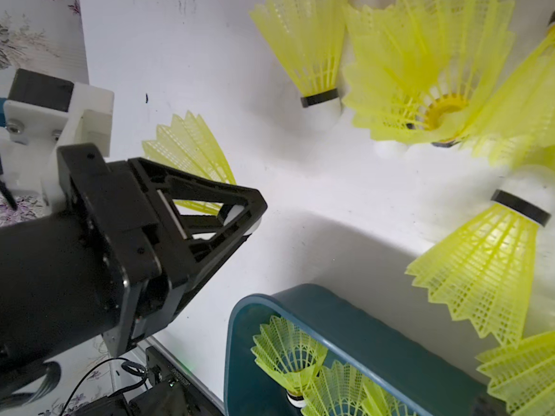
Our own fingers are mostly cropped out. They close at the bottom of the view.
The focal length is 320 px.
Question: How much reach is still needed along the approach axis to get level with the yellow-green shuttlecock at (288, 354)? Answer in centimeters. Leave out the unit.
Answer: 14.5

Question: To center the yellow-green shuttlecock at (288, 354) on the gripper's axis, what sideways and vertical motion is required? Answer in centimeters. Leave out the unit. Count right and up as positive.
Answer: -2.6, -12.9

